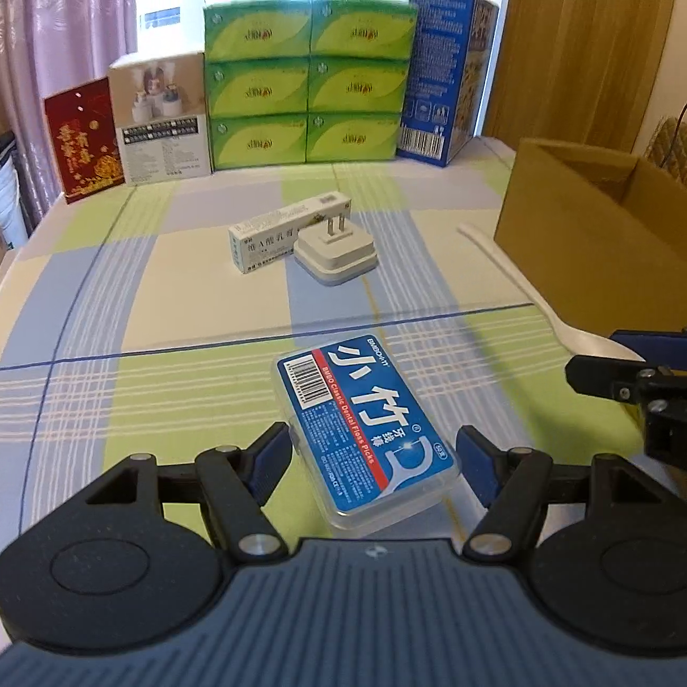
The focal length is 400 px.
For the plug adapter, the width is 2.7 inches.
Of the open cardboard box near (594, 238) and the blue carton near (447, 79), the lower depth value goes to the open cardboard box.
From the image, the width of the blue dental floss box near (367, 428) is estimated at 1.9 inches.
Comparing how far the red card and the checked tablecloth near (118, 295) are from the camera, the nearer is the checked tablecloth.
